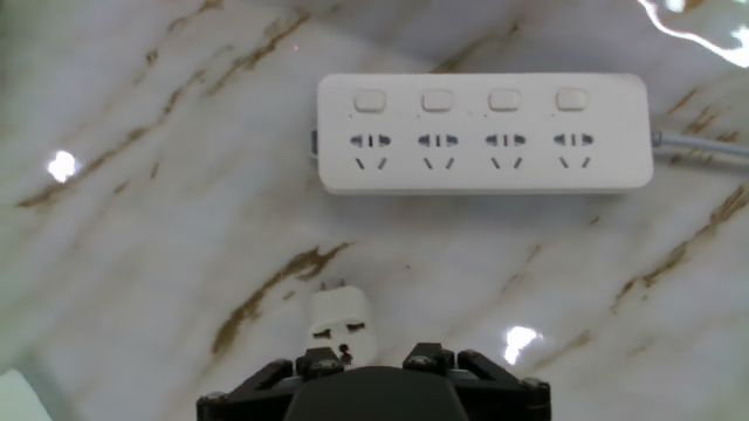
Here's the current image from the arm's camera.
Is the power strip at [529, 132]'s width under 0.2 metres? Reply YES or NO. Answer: YES.
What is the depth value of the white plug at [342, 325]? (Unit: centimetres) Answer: About 30.1 centimetres.
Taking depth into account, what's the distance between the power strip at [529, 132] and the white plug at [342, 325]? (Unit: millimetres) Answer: About 164 millimetres.
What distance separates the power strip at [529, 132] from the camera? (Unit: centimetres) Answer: About 32.9 centimetres.
